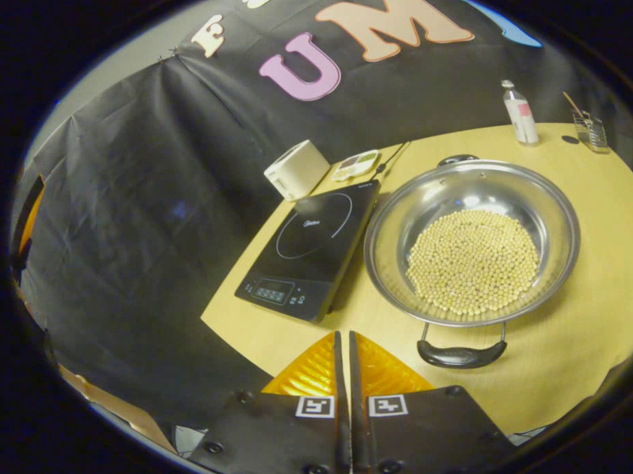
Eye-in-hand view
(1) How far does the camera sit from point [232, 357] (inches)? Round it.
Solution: That's 33 inches.
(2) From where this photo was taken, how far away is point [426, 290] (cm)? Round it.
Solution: That's 26 centimeters.
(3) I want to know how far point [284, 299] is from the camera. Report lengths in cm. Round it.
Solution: Estimated at 36 centimeters.
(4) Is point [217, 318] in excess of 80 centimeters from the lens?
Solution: no
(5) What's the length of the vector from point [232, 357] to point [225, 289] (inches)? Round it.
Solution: Roughly 19 inches.
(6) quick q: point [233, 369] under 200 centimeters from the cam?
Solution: yes
